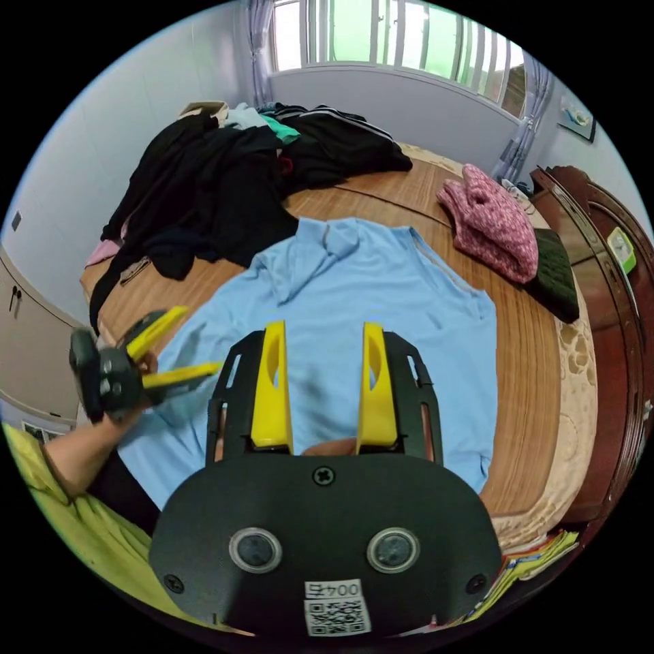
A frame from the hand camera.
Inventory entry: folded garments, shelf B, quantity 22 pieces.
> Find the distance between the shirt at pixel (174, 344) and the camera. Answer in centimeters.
32.2 cm from the camera.
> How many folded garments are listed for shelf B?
The entry lists 22 pieces.
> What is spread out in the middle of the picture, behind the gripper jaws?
It is a light blue long-sleeved top.
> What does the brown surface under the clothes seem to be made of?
Wood
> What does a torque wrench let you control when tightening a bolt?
It lets you control how much turning force is applied to the bolt.
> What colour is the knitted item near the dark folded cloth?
The knitted item is pink.
